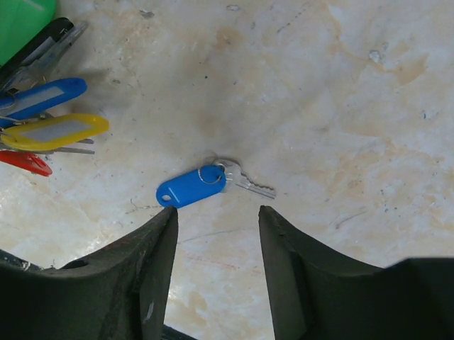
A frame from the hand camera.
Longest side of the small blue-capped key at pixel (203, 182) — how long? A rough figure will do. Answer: ~5 cm
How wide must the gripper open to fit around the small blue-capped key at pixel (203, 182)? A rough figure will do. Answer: ~2 cm
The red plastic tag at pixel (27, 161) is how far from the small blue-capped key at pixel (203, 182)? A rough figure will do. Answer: ~10 cm
